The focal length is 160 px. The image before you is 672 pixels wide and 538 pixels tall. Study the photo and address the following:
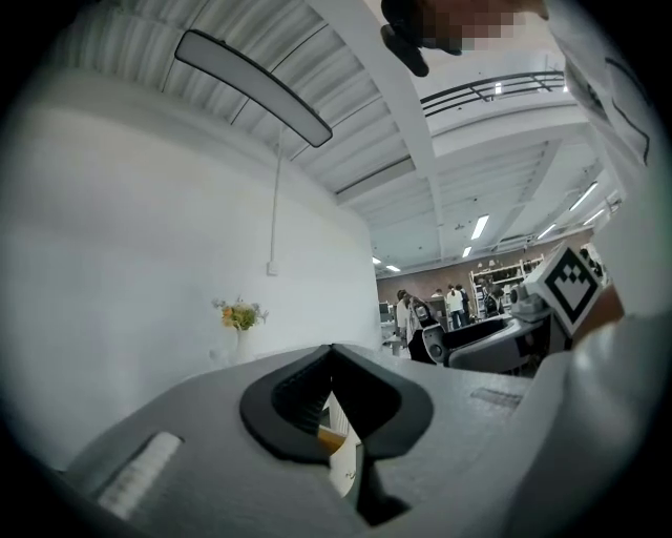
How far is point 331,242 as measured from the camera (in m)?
1.889

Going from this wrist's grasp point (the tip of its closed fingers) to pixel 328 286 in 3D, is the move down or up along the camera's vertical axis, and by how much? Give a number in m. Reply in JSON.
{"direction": "down", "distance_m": 0.154}

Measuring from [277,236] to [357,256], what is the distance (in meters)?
1.413

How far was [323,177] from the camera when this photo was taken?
6.378ft

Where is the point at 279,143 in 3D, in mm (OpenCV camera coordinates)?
(-557, -1249, 1318)

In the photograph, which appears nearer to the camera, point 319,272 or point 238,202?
point 238,202

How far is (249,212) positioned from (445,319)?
2.966 m

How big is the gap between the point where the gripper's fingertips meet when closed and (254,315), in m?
0.651

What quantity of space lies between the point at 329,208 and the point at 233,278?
1541mm

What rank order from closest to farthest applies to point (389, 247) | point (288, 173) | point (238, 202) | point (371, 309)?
point (238, 202) < point (288, 173) < point (371, 309) < point (389, 247)

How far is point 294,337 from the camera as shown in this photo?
115.2 centimetres

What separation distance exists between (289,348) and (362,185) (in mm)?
2112

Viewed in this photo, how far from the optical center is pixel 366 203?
8.555 ft

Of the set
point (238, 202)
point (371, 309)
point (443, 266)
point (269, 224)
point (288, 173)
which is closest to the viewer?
point (238, 202)

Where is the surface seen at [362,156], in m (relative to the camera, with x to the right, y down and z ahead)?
(0.331, -1.314, 1.643)

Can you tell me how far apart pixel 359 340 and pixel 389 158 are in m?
2.342

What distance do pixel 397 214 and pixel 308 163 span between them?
206.6 cm

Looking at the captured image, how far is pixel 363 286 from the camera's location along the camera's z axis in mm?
2359

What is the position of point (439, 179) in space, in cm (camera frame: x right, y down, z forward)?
(161.6, -135.3, 200.4)

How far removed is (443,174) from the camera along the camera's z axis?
1.913m

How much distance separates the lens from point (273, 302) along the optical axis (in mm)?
1091

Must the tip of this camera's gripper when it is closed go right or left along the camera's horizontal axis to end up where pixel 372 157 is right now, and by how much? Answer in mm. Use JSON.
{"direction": "right", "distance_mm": 442}

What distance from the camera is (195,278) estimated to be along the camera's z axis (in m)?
0.711

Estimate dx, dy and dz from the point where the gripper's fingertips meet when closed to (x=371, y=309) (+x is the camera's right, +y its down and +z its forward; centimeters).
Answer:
(56.0, 62.0, 228.5)

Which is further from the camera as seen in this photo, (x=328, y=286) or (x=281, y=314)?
(x=328, y=286)

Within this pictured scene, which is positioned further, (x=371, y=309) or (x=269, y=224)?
(x=371, y=309)

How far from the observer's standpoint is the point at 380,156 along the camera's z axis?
164.3 centimetres
